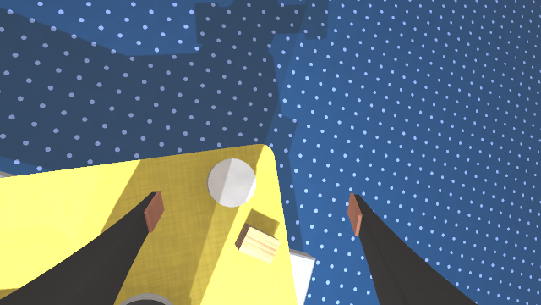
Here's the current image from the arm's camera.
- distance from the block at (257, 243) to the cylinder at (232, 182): 0.063 m
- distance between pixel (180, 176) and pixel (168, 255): 0.077 m
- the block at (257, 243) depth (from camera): 0.277 m
